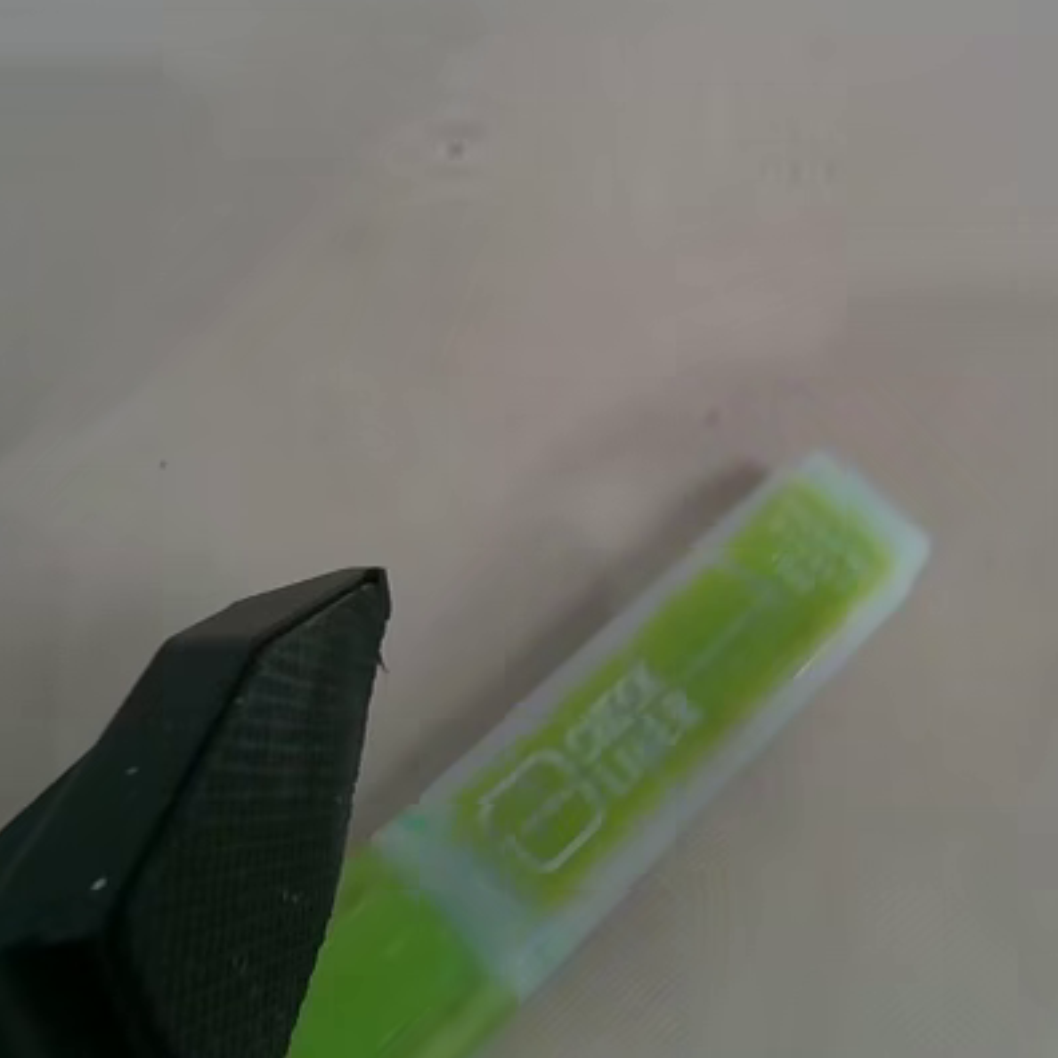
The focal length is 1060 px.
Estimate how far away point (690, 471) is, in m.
0.164
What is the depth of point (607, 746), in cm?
14.1
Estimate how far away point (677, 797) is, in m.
0.139
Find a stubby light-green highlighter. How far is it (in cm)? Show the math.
Location: (647, 744)
Endpoints: (486, 736), (637, 880)
Span in the image = sqrt((637 - 486)^2 + (880 - 736)^2) = 209 px
Real span: about 2.7 cm
Distance = focal length * real span / span in the image = 1060 * 2.7 / 209 = 13.7 cm
